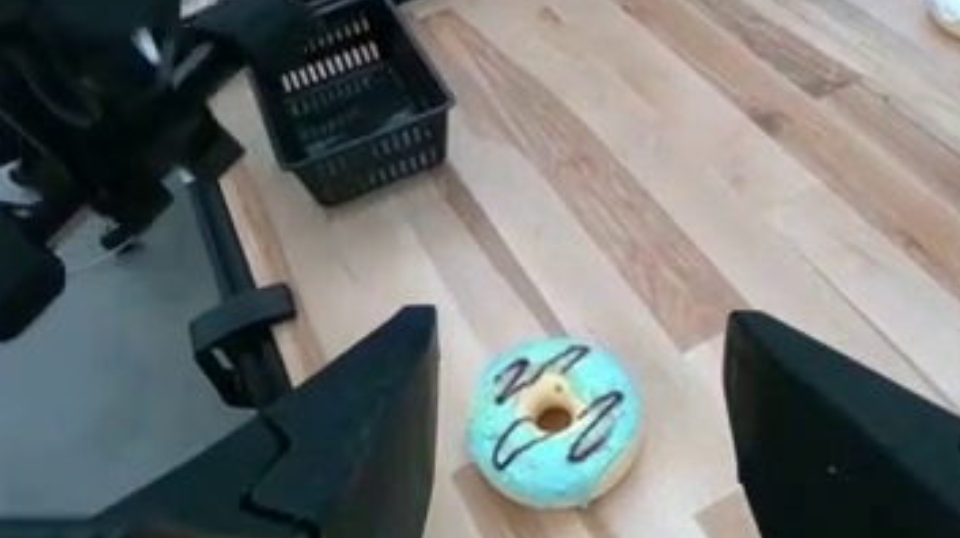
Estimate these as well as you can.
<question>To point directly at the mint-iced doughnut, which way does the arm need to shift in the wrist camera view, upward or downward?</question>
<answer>Move the hand down.</answer>
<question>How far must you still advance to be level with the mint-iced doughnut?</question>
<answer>25.8 cm or so.</answer>
